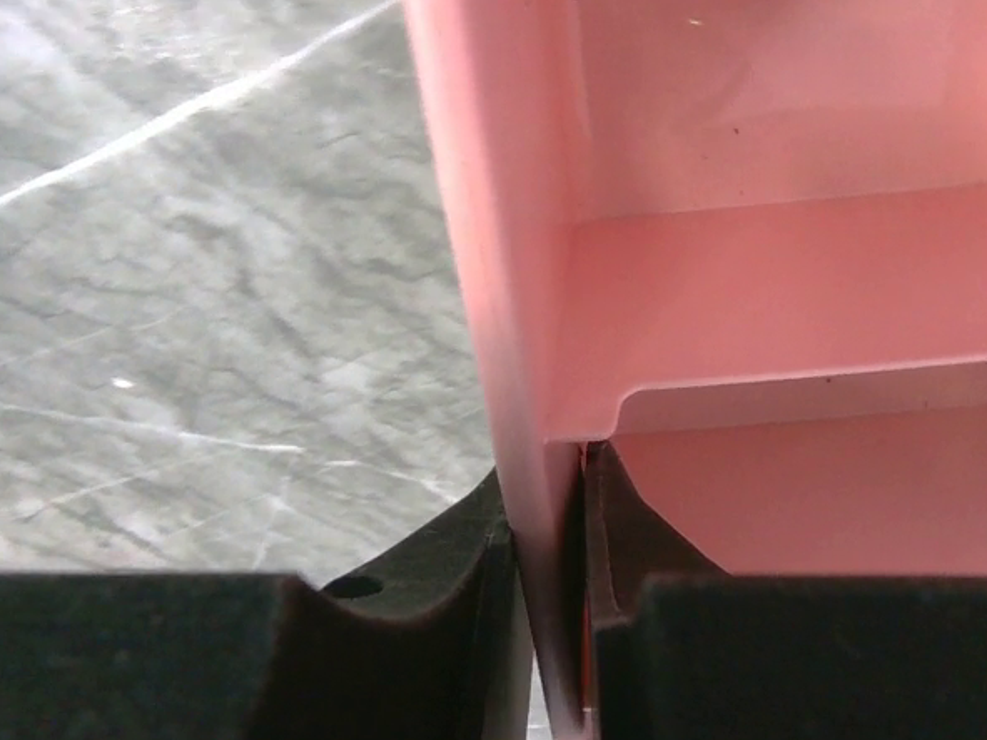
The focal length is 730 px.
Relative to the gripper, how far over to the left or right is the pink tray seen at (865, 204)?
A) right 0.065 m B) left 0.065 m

A) right 0.065 m

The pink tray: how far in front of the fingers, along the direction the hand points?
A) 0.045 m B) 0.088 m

A) 0.045 m

